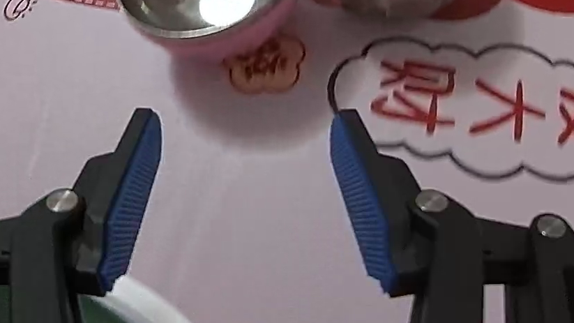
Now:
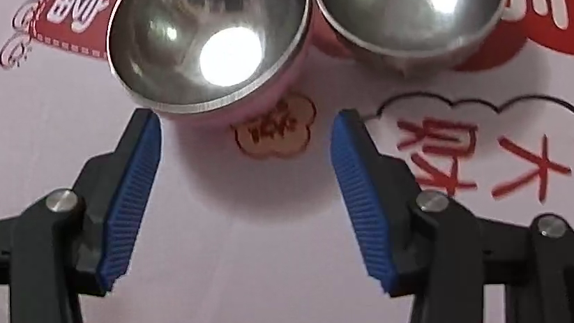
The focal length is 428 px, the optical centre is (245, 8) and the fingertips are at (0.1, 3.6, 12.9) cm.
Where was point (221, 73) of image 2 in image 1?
[219, 15]
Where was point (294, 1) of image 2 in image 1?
out of view
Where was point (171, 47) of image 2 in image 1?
out of view
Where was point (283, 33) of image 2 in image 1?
out of view
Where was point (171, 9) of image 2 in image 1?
out of view
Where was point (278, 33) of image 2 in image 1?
out of view
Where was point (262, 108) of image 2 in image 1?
[255, 40]
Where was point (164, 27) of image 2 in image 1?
out of view
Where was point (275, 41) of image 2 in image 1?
out of view
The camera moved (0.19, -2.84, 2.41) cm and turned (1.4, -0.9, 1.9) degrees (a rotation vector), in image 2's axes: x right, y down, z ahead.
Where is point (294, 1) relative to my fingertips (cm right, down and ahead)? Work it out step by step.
In image 1: out of view, so can't triangulate
Estimated depth: about 22.9 cm
Right of the camera = (x - centre x) * depth / focal length = (294 - 245) * 22.9 / 428 = 2.6 cm
Down from the camera = (y - centre y) * depth / focal length = (1 - 8) * 22.9 / 428 = -0.4 cm
Offset = (right, down, depth) - fingertips = (2.6, -0.4, 22.9) - (0.1, 3.6, 12.9) = (2.5, -4.0, 10.0) cm
Between the fingers? no
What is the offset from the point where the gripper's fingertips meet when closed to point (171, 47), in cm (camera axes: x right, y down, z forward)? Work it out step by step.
In image 1: out of view, so can't triangulate
Estimated depth: about 26.4 cm
Right of the camera = (x - centre x) * depth / focal length = (171 - 245) * 26.4 / 428 = -4.6 cm
Down from the camera = (y - centre y) * depth / focal length = (47 - 8) * 26.4 / 428 = 2.4 cm
Offset = (right, down, depth) - fingertips = (-4.6, 2.4, 26.4) - (0.1, 3.6, 12.9) = (-4.7, -1.2, 13.5) cm
Between the fingers? no
